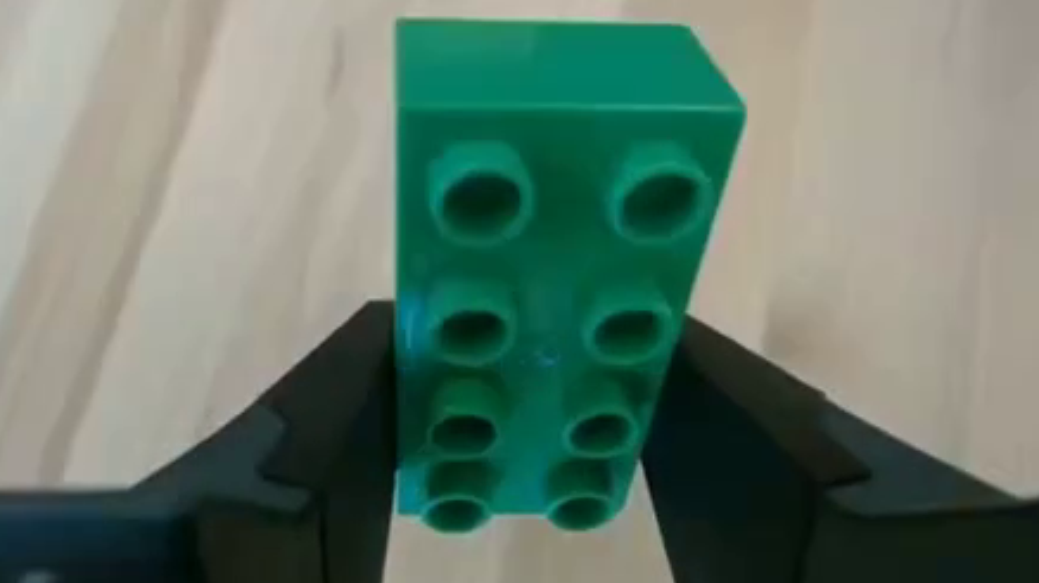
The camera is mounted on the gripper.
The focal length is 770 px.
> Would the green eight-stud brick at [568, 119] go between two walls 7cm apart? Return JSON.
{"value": true}
